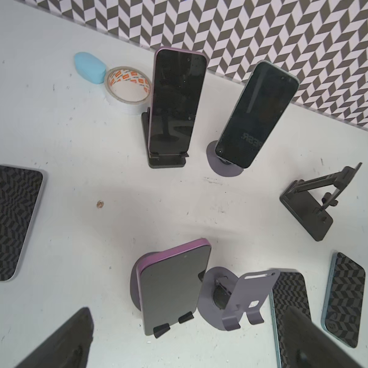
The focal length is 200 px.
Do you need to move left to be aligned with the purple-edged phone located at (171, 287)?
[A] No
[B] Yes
B
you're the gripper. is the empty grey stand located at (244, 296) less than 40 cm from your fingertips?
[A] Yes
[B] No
A
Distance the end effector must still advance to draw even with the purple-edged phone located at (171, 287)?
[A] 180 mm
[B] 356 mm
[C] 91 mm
C
